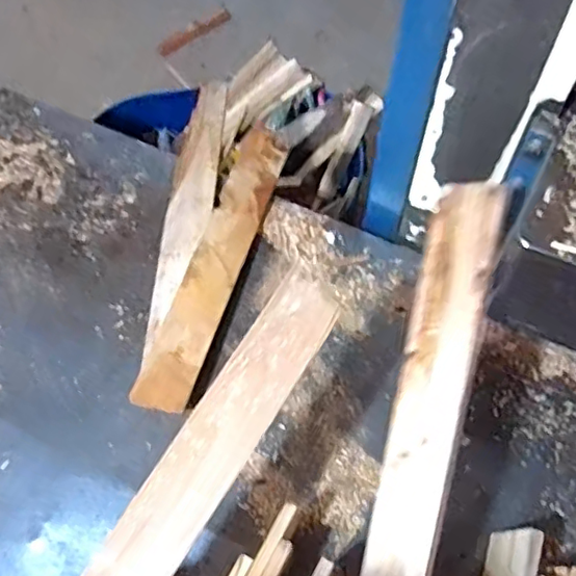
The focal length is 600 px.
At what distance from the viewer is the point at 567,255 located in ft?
1.852

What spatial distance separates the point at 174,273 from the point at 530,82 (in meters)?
0.471

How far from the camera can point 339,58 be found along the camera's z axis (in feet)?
6.873

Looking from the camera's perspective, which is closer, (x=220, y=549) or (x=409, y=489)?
(x=409, y=489)

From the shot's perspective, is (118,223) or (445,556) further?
(118,223)

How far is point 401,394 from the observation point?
1.949 feet

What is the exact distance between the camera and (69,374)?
77.0 centimetres

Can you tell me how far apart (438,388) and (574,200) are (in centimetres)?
21.5

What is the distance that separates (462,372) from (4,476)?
1.800ft

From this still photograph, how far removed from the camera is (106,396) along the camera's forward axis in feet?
2.446

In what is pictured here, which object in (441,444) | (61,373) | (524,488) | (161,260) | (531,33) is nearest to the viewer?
(441,444)

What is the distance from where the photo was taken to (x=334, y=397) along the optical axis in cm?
75.8

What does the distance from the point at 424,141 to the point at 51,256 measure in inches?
20.94

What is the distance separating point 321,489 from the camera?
2.257 ft

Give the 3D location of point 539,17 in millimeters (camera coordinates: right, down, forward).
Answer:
(225, -232, 612)

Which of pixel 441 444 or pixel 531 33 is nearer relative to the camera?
pixel 441 444

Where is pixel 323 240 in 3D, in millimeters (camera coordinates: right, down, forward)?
(51, -58, 897)

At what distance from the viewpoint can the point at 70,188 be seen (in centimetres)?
96.0

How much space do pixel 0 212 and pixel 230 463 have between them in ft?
2.008

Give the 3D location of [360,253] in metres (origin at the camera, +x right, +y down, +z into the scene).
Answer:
(0.102, -0.040, 0.886)

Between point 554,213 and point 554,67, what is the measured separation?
0.143m

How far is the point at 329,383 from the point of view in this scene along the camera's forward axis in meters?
0.771

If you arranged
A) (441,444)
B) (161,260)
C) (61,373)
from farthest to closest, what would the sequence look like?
1. (161,260)
2. (61,373)
3. (441,444)
